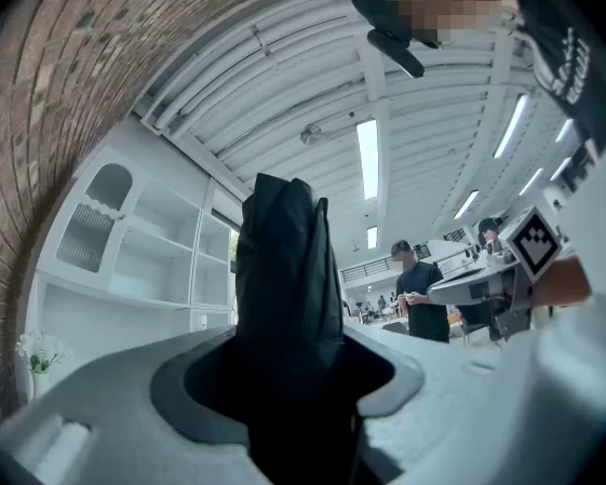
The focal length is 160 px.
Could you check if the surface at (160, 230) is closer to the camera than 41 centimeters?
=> No
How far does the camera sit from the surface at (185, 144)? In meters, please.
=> 1.172 meters
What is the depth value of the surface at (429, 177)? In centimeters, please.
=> 246.0 centimeters
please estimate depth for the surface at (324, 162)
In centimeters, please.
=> 198.5 centimeters
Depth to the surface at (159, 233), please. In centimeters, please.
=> 82.8 centimeters
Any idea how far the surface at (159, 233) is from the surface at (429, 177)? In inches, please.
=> 147.9 inches
